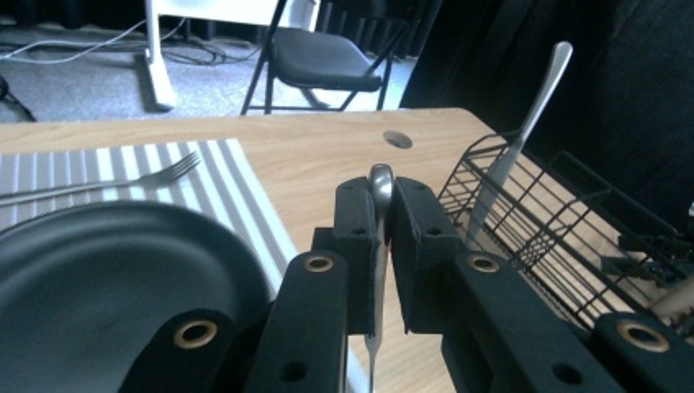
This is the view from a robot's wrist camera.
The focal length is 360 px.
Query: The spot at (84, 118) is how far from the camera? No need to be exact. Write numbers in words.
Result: fifty-one inches
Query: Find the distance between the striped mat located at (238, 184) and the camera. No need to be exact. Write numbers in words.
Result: sixteen inches
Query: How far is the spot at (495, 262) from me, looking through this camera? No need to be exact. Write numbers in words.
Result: three inches
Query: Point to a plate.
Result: (105, 279)
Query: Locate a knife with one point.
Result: (380, 184)
